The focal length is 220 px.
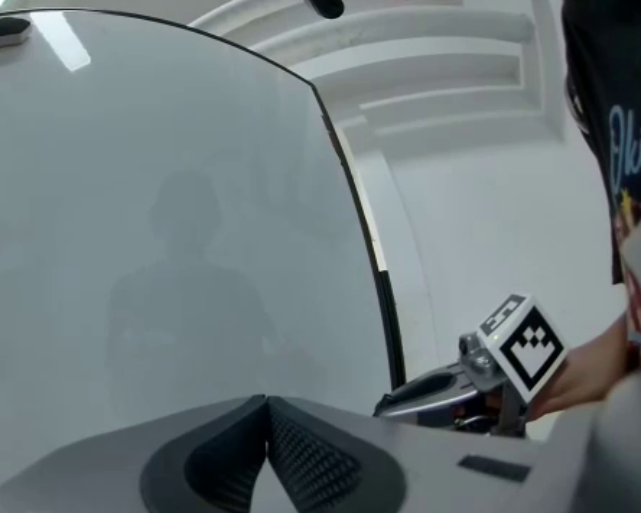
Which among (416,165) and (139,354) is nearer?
(139,354)

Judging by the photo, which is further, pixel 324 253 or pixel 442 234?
pixel 442 234

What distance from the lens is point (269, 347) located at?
0.700 feet

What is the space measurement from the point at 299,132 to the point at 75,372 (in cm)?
48.6

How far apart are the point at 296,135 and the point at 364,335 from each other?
1.238 ft

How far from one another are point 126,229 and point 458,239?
85.1cm

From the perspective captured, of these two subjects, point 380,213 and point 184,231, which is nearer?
point 184,231

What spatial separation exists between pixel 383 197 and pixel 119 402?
80.4 centimetres

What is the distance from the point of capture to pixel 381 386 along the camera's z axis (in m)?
0.336

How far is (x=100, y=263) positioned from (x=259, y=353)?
0.174m

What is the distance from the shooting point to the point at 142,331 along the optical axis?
132 mm

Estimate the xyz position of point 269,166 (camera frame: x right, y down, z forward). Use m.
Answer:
(-0.071, -0.134, 0.310)

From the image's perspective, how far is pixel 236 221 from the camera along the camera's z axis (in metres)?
0.236

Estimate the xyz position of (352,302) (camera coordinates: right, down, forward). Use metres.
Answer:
(0.052, 0.071, 0.342)

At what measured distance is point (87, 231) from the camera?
121mm

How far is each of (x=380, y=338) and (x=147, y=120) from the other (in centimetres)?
47.1

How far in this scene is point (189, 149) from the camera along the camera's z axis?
22.4 centimetres

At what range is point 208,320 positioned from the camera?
17.7 cm

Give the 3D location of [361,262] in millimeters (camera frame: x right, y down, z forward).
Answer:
(73, 10, 395)

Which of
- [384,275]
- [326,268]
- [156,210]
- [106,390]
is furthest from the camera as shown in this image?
[384,275]

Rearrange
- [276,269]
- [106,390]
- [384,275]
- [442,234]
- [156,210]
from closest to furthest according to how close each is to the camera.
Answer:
[106,390] < [156,210] < [276,269] < [384,275] < [442,234]

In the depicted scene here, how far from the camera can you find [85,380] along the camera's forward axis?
85 mm

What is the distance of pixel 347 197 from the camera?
1.436 ft
